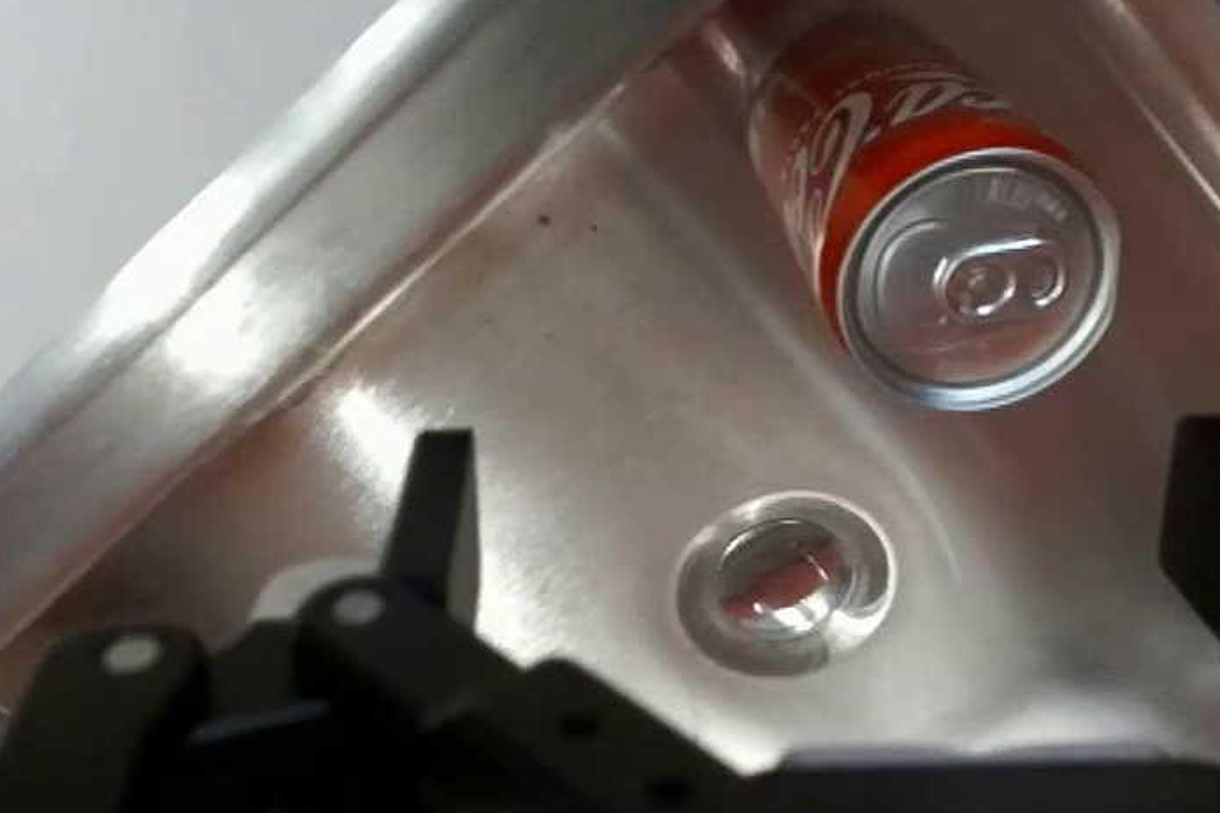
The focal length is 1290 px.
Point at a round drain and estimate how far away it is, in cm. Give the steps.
Location: (783, 575)
Opposite edges: (678, 584), (892, 584)
Apparent span = 892 - 678 = 214 px
Actual span: about 6.7 cm
Distance = focal length * actual span / apparent span = 1290 * 6.7 / 214 = 40.4 cm
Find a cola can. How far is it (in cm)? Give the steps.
Location: (947, 215)
Opposite edges: (804, 270), (1001, 98)
Apparent span = sqrt((1001 - 804)^2 + (270 - 98)^2) = 262 px
Actual span: about 4.9 cm
Distance = focal length * actual span / apparent span = 1290 * 4.9 / 262 = 24.1 cm
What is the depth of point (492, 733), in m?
0.092
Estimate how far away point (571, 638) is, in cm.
40.1
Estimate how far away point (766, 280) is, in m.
0.350
